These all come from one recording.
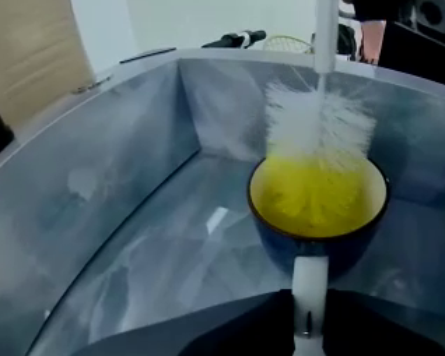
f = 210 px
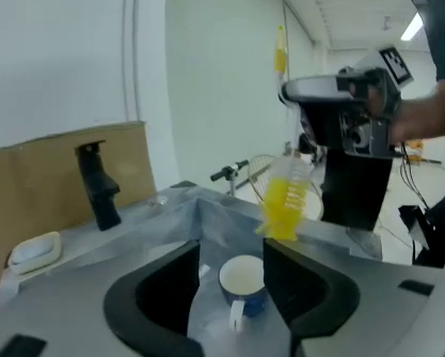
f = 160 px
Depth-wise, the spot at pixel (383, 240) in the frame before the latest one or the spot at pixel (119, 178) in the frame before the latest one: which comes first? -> the spot at pixel (383, 240) in the frame before the latest one
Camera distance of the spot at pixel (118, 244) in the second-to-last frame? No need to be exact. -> 9 in
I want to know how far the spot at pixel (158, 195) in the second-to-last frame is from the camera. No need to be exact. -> 10 in
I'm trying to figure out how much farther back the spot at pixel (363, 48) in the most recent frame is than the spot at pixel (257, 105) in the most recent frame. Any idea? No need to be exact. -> 51 in
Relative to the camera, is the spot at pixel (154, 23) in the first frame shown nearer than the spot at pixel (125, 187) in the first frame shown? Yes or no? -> no
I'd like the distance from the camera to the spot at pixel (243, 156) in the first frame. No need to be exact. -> 11 in
